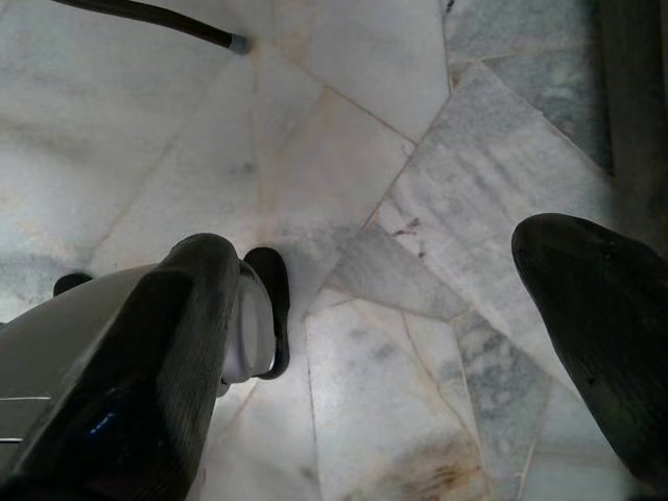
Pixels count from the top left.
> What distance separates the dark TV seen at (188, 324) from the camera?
No dark TV in view
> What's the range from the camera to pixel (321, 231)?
0.62 metres
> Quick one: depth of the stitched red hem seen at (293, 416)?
Not in the image
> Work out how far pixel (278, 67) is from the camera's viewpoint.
0.62 metres
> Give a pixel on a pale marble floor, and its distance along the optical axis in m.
(344, 124), 0.62 metres
